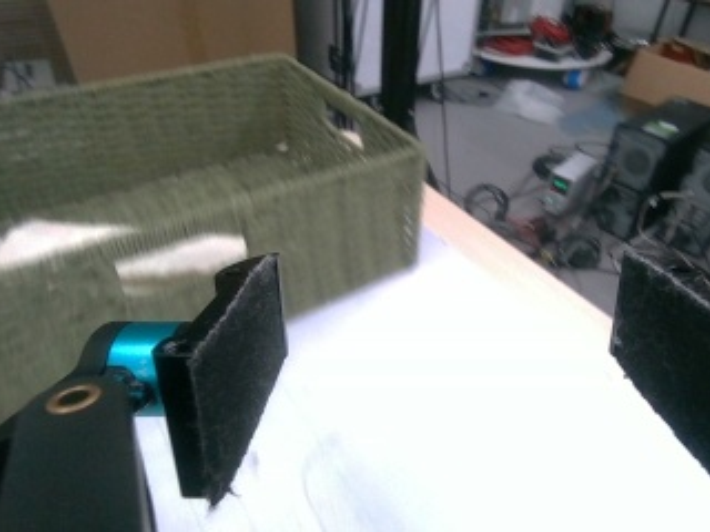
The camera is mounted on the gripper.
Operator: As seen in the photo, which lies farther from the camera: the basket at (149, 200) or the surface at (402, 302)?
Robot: The basket at (149, 200).
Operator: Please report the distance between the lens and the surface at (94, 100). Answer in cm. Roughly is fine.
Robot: About 47 cm.
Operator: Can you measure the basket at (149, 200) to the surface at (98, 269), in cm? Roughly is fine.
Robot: About 24 cm.
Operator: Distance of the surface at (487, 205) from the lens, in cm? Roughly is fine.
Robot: About 171 cm.
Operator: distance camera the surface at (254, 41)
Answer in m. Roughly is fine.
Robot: About 1.82 m.
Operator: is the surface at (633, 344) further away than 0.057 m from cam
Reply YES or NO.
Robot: YES.
